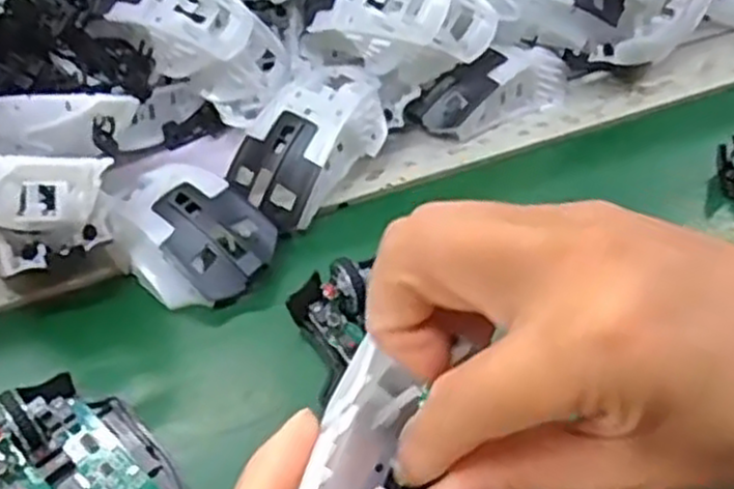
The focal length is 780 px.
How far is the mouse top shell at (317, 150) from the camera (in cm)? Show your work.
Edge pixels: (373, 77), (252, 204)
Physical size ~ 9.8 cm
Apparent size = sqrt((373 - 252)**2 + (204 - 77)**2) = 175 px
Distance = focal length * physical size / apparent size = 780 * 9.8 / 175 = 43.7 cm
